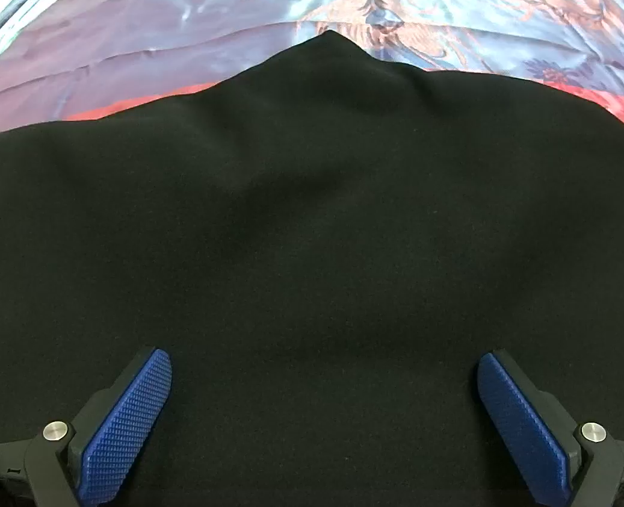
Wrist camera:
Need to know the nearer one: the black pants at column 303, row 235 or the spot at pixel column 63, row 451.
spot at pixel column 63, row 451

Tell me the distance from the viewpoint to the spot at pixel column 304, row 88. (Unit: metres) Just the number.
0.147

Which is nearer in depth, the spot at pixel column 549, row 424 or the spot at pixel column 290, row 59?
spot at pixel column 549, row 424

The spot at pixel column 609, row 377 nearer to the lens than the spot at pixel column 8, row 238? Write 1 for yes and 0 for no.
1

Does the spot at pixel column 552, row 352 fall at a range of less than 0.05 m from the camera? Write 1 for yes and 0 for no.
0

